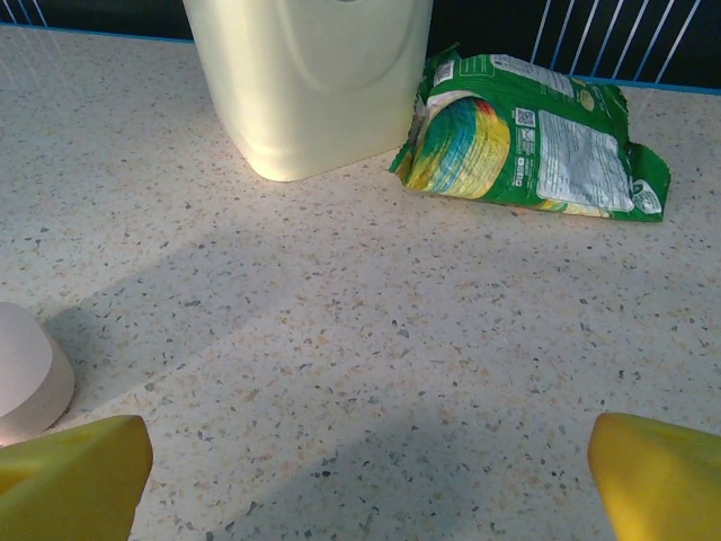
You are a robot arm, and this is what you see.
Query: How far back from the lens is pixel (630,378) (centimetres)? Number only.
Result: 18.7
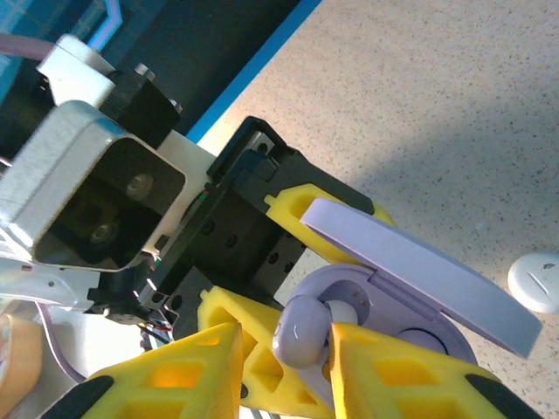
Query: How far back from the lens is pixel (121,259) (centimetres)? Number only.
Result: 12.4
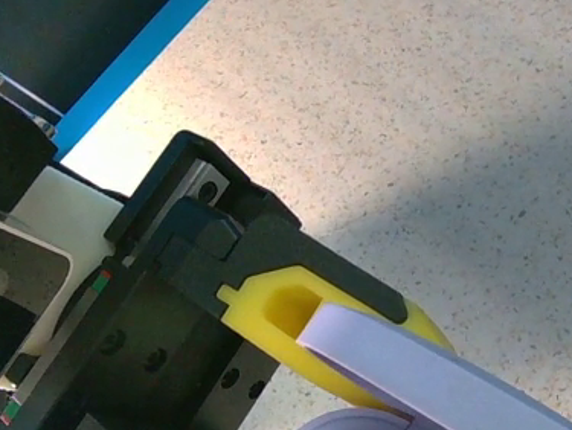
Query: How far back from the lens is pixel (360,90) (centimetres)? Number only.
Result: 47.0
